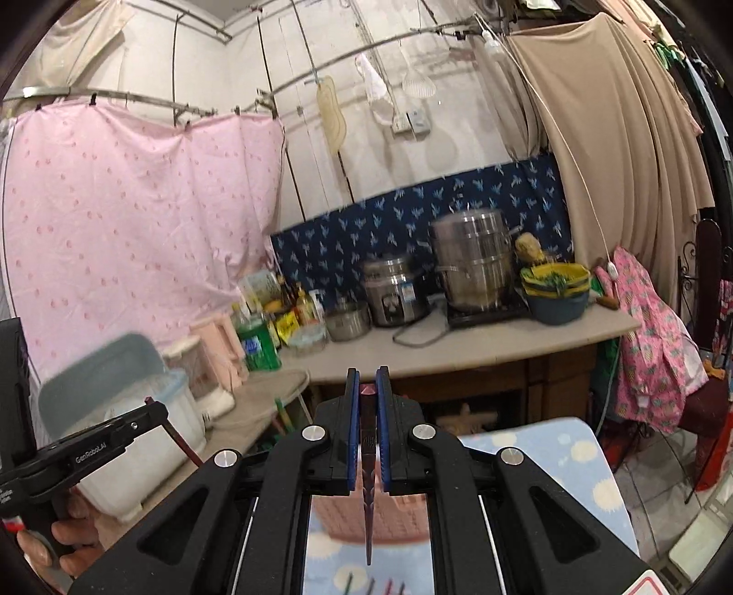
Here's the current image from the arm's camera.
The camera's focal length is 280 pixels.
1. So how far away from us is the spot at pixel (236, 92) in this picture?
A: 44.9 in
B: 31.7 in
C: 90.0 in
D: 63.6 in
A
2. Are the camera and the spot at pixel (411, 113) separated by more than 96 in?
A: No
B: Yes
A
3. In this picture, how far from the camera is the spot at pixel (216, 127)?
A: 38.4 in
B: 147.3 in
C: 75.2 in
A
4. dist the spot at pixel (411, 113) to the spot at pixel (380, 219)?
A: 53.3 in
B: 34.2 in
C: 83.2 in
D: 21.9 in
D
5. what depth is the spot at pixel (285, 334) at
A: 46.8 in
B: 94.8 in
A
6. What is the direct line distance between the spot at pixel (357, 271) and the spot at pixel (216, 103)?
A: 48.1 in
B: 28.4 in
A
7. What's the camera's distance to the spot at pixel (357, 271)?
A: 78.3 in
B: 53.7 in
B
8. Can you tell how far the spot at pixel (216, 103) is from the camera?
A: 88.4 in
B: 397.6 in
C: 187.4 in
D: 41.7 in
D
